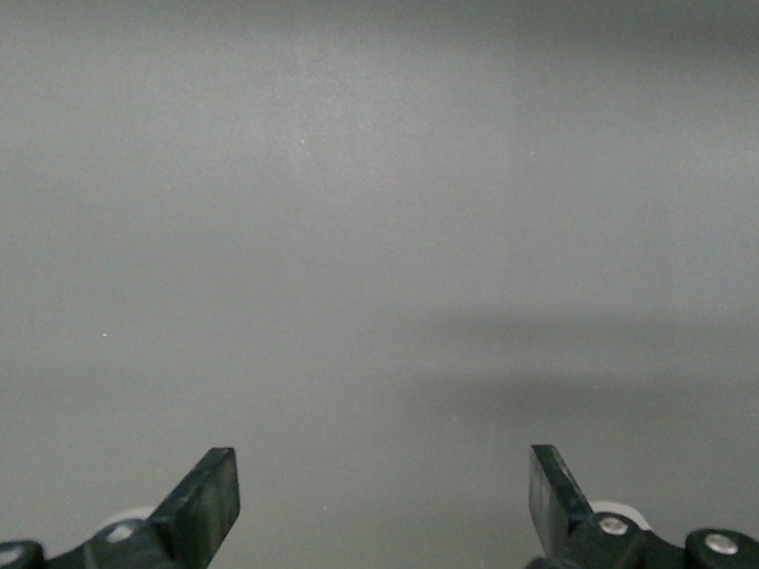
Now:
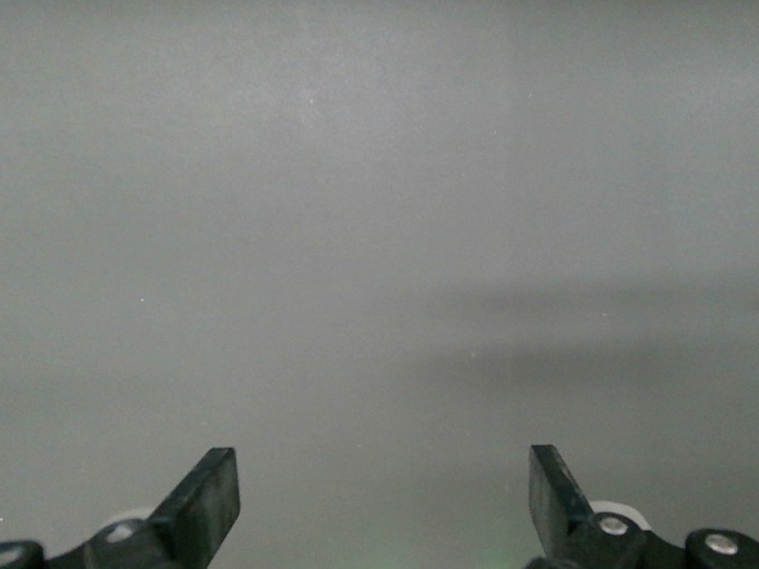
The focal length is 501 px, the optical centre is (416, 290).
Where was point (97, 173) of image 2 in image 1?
[69, 197]
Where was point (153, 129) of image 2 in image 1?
[134, 157]
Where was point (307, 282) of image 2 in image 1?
[283, 329]
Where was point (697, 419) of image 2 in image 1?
[690, 505]
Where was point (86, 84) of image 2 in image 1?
[67, 105]
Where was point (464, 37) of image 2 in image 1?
[467, 89]
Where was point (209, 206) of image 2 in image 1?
[185, 242]
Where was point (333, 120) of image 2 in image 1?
[323, 162]
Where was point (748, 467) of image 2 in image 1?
hidden
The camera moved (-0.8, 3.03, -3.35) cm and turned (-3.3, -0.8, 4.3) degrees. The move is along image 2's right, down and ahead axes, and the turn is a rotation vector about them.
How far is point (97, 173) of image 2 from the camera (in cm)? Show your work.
Same point in image 1: (69, 197)
Lens distortion: small
Without the rotation = (69, 197) rotated by (3.3, 0.8, -4.3) degrees = (68, 194)
Disparity in x = 68 − 97 = -29 px
Pixels from centre = 68 − 416 = -348 px
Depth = (focal length × move right − pixels from centre × move ahead) / disparity = (501 × (-0.8) − (-348) × (-3.35)) / (-29) = (-400.8 − 1165.8) / (-29) = -1566.6 / (-29) = 54.0 cm
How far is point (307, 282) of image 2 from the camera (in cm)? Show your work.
Same point in image 1: (283, 329)
Lens distortion: small
Without the rotation = (283, 329) rotated by (3.3, 0.8, -4.3) degrees = (293, 310)
Disparity in y = 310 − 282 = 28 px
Pixels from centre = 310 − 290 = 20 px
Depth = (focal length × move down − pixels from centre × move ahead) / disparity = (501 × 3.03 − 20 × (-3.35)) / 28 = (1518.03 − (-67)) / 28 = 1585.03 / 28 = 56.6 cm
